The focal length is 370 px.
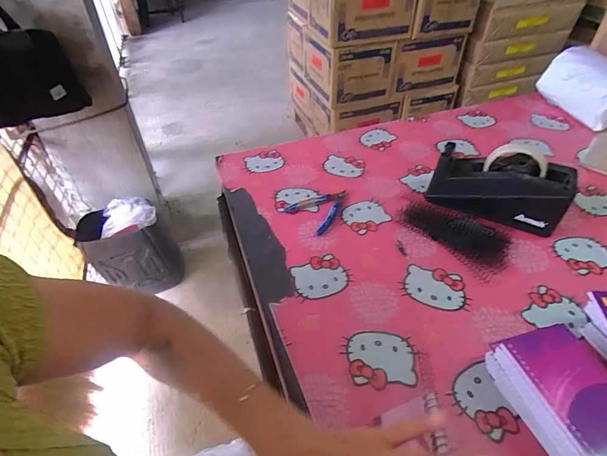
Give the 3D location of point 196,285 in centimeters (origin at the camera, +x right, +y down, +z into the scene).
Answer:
(-44.8, 23.9, 153.5)

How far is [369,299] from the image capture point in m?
0.509

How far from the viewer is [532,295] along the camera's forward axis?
508mm

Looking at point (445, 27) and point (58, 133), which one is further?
point (445, 27)

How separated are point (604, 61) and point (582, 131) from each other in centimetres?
15.3

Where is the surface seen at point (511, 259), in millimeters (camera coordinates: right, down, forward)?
(314, 47, 554)

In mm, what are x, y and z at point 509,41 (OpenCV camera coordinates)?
(1236, -1115, 2195)

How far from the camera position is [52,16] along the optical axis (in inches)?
40.67

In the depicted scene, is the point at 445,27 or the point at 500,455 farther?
the point at 445,27

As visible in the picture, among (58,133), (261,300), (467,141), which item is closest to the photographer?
(261,300)

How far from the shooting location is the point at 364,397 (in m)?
0.409

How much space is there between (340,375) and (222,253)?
1.344m

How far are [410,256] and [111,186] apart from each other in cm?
134.2

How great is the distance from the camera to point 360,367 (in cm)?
43.7

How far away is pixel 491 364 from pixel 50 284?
0.444 meters

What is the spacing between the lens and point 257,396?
0.351 m

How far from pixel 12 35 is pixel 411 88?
6.193 feet

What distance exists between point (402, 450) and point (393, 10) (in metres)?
2.034

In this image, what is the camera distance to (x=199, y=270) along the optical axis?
5.301 ft

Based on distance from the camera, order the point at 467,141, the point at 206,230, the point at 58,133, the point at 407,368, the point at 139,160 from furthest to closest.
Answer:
the point at 206,230
the point at 139,160
the point at 58,133
the point at 467,141
the point at 407,368

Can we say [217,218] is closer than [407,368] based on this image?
No

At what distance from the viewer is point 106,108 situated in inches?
50.43

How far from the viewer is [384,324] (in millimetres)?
478
